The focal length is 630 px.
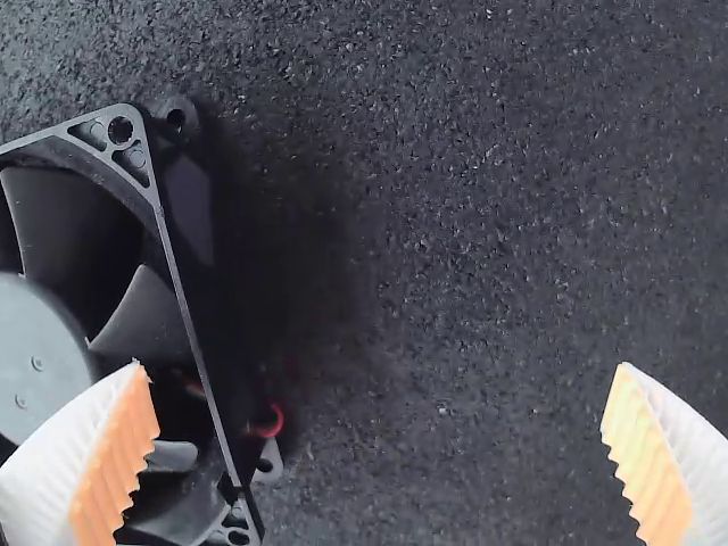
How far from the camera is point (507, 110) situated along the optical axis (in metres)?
0.120

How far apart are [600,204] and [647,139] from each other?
19mm

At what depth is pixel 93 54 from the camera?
0.388ft

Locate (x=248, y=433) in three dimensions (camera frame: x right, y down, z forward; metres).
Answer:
(-0.026, 0.031, 0.127)

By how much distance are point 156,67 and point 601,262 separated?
0.106 m

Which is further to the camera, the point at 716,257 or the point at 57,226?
the point at 716,257

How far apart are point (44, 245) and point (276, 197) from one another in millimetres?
50

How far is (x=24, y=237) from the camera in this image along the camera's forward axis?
0.338 feet

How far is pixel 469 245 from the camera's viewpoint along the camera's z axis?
130mm

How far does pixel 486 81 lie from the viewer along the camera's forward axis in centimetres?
11.9

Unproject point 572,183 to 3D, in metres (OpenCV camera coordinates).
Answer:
(0.042, -0.022, 0.125)

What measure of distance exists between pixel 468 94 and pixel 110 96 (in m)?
0.077

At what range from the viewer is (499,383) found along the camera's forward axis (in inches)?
5.54

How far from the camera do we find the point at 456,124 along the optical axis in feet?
0.400

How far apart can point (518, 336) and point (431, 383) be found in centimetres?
2.2

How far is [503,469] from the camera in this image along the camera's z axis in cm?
14.9

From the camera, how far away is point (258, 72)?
12.0 cm

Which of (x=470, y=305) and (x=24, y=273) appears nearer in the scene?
(x=24, y=273)

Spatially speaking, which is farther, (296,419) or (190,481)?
(296,419)

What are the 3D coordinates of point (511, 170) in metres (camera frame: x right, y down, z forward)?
(0.028, -0.024, 0.125)

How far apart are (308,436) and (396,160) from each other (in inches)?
2.70
